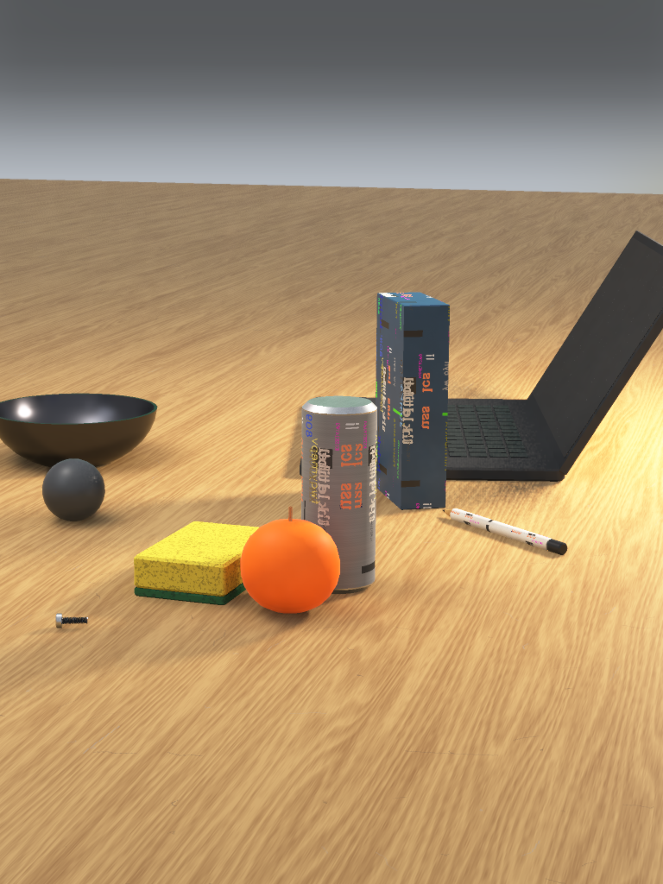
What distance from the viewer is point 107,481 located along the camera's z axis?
157.9 cm

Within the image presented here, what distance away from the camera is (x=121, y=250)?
367.5cm

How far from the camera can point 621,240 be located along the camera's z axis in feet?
13.161

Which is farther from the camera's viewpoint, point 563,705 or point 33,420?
point 33,420

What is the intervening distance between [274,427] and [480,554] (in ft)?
1.714

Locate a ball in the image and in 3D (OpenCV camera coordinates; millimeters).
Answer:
(73, 489), at (-207, 38, 1409)

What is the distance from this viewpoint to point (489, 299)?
290.5cm

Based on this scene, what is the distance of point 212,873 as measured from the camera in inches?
31.61

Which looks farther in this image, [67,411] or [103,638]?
[67,411]

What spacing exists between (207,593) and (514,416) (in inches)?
27.38

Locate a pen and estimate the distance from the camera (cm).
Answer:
[508,531], 138.9 cm

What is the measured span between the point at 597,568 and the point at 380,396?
0.997 feet

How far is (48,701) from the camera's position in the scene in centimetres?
102.2

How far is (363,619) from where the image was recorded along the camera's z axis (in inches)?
46.54

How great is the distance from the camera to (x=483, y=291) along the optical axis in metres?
3.023

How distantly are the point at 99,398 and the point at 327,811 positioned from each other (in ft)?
2.994

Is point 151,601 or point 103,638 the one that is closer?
point 103,638

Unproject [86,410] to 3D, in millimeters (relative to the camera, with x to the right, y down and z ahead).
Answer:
(-241, -31, 1726)

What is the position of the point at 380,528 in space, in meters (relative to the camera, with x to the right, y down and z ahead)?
(0.039, 0.070, 1.421)
